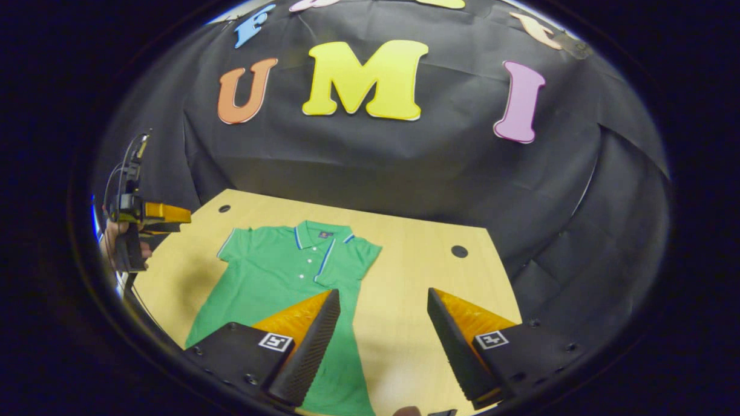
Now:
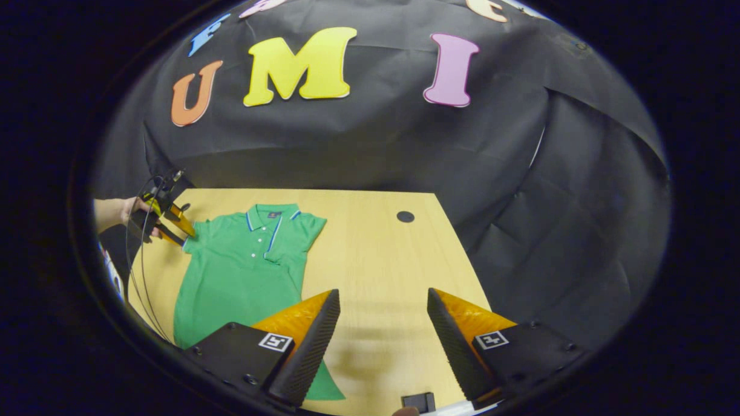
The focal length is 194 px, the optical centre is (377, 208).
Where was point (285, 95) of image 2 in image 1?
[350, 109]
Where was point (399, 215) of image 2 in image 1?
[453, 249]
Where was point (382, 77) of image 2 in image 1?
[453, 104]
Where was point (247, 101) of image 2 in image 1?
[306, 109]
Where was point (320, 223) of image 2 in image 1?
[375, 250]
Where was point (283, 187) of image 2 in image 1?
[336, 205]
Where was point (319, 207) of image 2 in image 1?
[373, 233]
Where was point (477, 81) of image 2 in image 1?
[541, 116]
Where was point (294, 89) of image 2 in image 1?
[361, 104]
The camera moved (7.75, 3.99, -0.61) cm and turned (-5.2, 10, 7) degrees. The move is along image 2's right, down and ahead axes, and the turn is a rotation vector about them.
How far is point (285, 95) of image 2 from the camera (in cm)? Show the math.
Same point in image 1: (350, 109)
Lens distortion: too large to triangulate
Depth by eye ≈ 44.3 cm
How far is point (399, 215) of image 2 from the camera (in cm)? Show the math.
Same point in image 1: (453, 249)
Lens distortion: too large to triangulate
Depth by eye ≈ 58.4 cm
